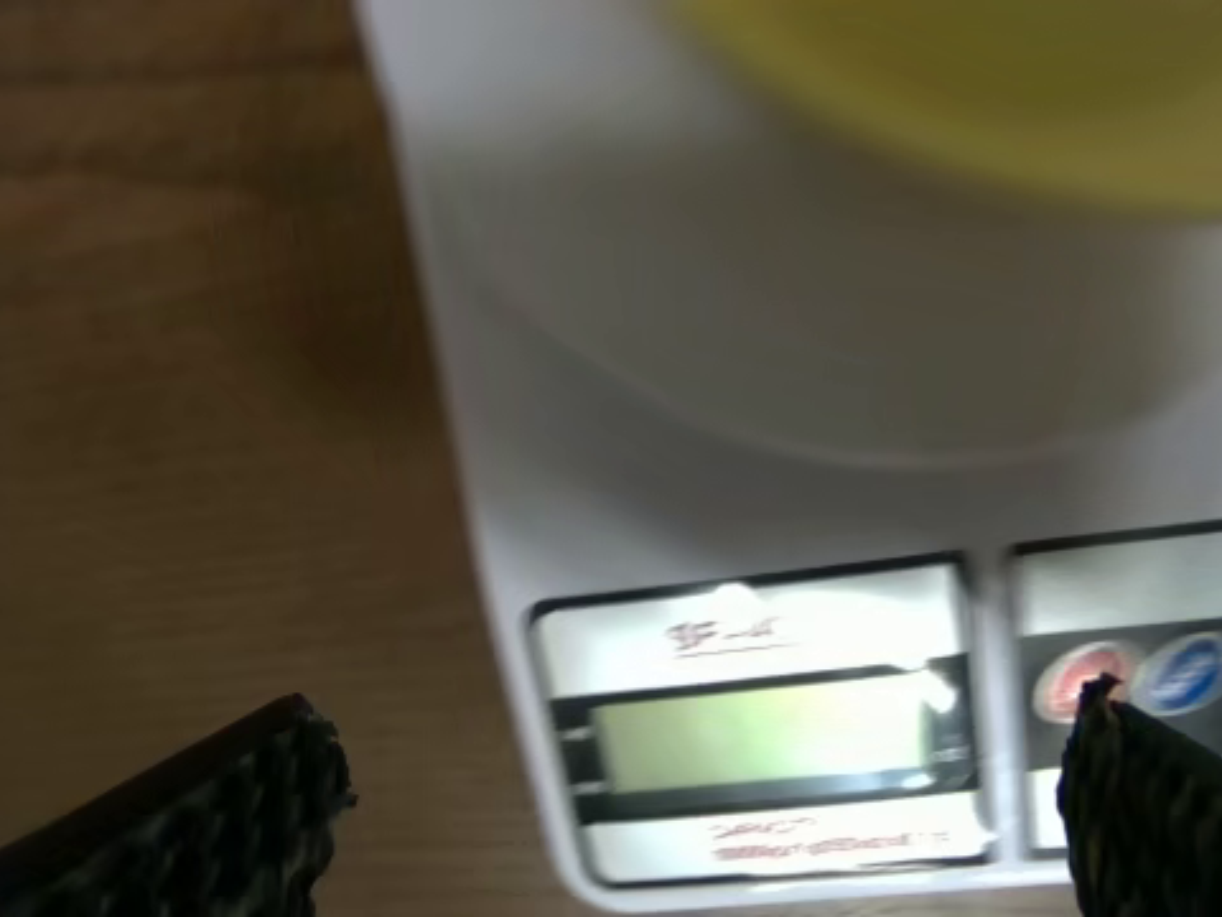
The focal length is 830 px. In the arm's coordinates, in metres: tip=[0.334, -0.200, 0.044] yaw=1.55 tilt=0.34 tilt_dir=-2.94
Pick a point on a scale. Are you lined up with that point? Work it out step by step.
Scale: at (808, 610)
Where the gripper would land: (714, 654)
Gap right in the image: about 0.014 m
Gap up in the image: about 0.008 m
Image right, in the arm's axes = (cos(yaw), sin(yaw)) = (cos(1.55), sin(1.55)) = (0.021, 1.000)
Image up, in the arm's axes = (-sin(yaw), cos(yaw)) = (-1.000, 0.021)
Move = gap right * image right + gap up * image up = 0.014 * (0.021, 1.000) + 0.008 * (-1.000, 0.021) = (-0.008, 0.014) m
Goal = tip + move = (0.334, -0.200) + (-0.008, 0.014) = (0.326, -0.186) m
Distance to move = sqrt((-0.008)^2 + 0.014^2) = 0.016 m
Lined up (within 0.02 m)? 0.016 < 0.02, so yes
